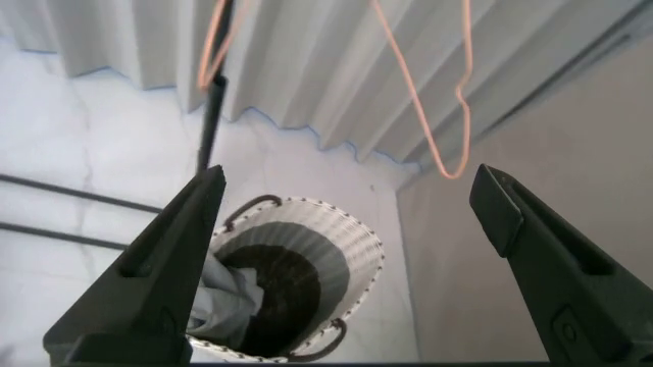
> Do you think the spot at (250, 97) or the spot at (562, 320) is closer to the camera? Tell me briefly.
the spot at (562, 320)
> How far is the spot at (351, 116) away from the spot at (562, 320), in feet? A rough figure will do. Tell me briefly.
roughly 4 ft
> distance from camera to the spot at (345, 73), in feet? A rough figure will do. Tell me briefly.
The spot at (345, 73) sits about 4 ft away.
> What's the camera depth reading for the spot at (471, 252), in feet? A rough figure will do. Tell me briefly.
That's 4 ft.
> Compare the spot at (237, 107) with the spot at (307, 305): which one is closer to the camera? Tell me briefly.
The spot at (307, 305), I think.
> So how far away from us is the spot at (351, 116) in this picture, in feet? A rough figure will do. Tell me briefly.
That's 5 ft.
